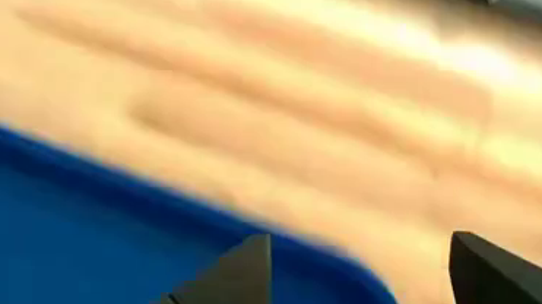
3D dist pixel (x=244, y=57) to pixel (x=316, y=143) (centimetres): 8.0
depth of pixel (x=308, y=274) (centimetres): 27.9
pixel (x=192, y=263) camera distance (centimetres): 28.5
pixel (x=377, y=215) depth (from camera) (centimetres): 29.3
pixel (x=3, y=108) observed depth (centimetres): 32.5
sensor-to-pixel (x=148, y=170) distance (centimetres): 30.8
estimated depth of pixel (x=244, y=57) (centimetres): 33.5
